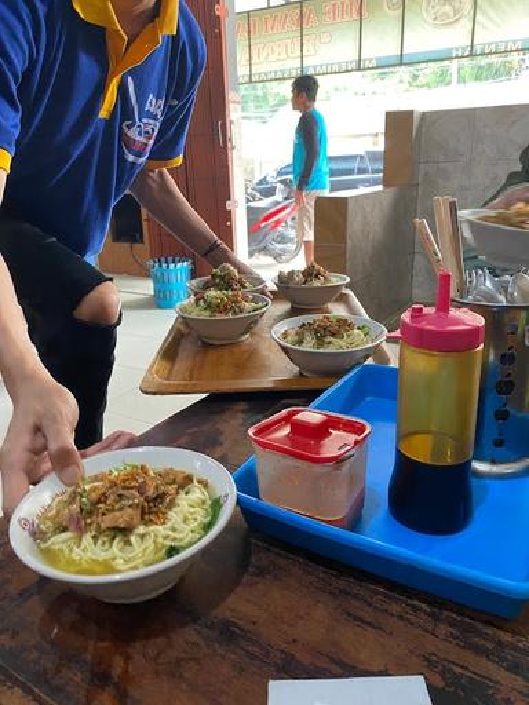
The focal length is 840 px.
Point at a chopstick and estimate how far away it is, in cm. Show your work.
Location: (449, 241)
Opposite edges: (440, 196), (459, 295)
Apparent span = √((459 - 440)² + (295 - 196)²) = 101 px
Physical span ≈ 9.4 cm
Depth = focal length × physical span / apparent span = 840 × 9.4 / 101 = 78.2 cm
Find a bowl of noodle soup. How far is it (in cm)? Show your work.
Location: (126, 522)
Opposite edges: (15, 552), (236, 492)
Apparent span = √((236 - 15)² + (552 - 492)²) = 229 px
Physical span ≈ 18.4 cm
Depth = focal length × physical span / apparent span = 840 × 18.4 / 229 = 67.5 cm
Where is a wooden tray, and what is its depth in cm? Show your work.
Location: (239, 358)
Opposite edges: (142, 380), (385, 347)
Apparent span = √((385 - 142)² + (380 - 347)²) = 245 px
Physical span ≈ 33.8 cm
Depth = focal length × physical span / apparent span = 840 × 33.8 / 245 = 115.9 cm
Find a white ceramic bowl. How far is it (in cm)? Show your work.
Location: (134, 577)
Opposite edges: (21, 558), (233, 486)
Apparent span = √((233 - 21)² + (558 - 486)²) = 224 px
Physical span ≈ 17.7 cm
Depth = focal length × physical span / apparent span = 840 × 17.7 / 224 = 66.4 cm
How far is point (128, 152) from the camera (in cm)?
120.2
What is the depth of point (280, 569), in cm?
69.9
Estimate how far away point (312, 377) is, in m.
1.070
